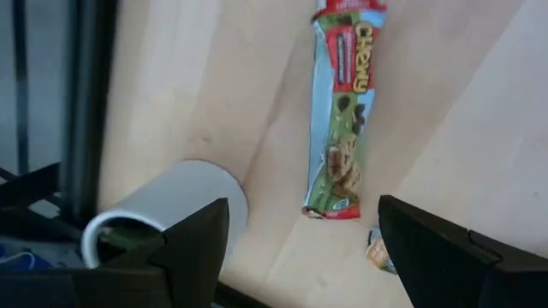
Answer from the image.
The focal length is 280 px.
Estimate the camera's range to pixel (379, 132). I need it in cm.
16.4
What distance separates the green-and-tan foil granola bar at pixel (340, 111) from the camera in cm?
14.1
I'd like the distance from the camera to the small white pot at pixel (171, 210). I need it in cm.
14.4
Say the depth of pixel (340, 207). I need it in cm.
17.4
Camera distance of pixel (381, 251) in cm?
18.8
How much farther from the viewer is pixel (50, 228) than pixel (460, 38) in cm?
8.5
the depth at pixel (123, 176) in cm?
22.1
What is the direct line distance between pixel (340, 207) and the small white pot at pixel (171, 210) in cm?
9.9
